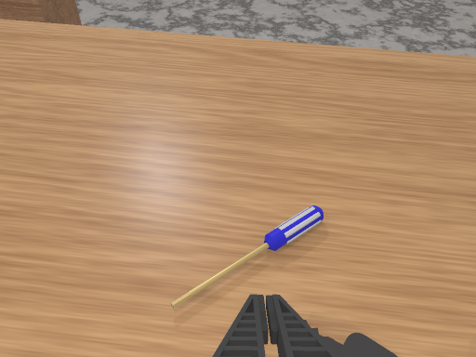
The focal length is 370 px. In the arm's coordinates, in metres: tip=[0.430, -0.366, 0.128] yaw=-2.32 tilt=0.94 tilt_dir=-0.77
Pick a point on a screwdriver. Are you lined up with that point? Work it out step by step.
Screwdriver: pixel (270, 243)
Where the gripper would land, going straight down: (256, 345)
Gap right in the picture ≈ 0.008 m
Gap up in the picture ≈ 0.051 m
Picture right, in the arm's axes = (cos(yaw), sin(yaw)) = (cos(-2.32), sin(-2.32)) = (-0.681, -0.732)
Picture up, in the arm's axes = (-sin(yaw), cos(yaw)) = (0.732, -0.681)
Move = gap right × picture right + gap up × picture up = 0.008 × (-0.681, -0.732) + 0.051 × (0.732, -0.681) = (0.032, -0.041) m
New position = tip + move = (0.430, -0.366) + (0.032, -0.041) = (0.462, -0.407) m
Length of the move = √(0.032² + (-0.041)²) = 0.052 m
Lined up (within 0.02 m)? 0.052 ≥ 0.02, so no
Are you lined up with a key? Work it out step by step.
Key: pixel (356, 346)
Where the gripper would land, going straight down: (256, 345)
Gap right in the picture ≈ 0.047 m
Gap up in the picture ≈ 0.000 m
Picture right, in the arm's axes = (cos(yaw), sin(yaw)) = (cos(-2.32), sin(-2.32)) = (-0.681, -0.732)
Picture up, in the arm's axes = (-sin(yaw), cos(yaw)) = (0.732, -0.681)
Move = gap right × picture right + gap up × picture up = 0.047 × (-0.681, -0.732) + 0.000 × (0.732, -0.681) = (-0.032, -0.034) m
New position = tip + move = (0.430, -0.366) + (-0.032, -0.034) = (0.398, -0.400) m
Length of the move = √((-0.032)² + (-0.034)²) = 0.047 m
Lined up (within 0.02 m)? 0.047 ≥ 0.02, so no
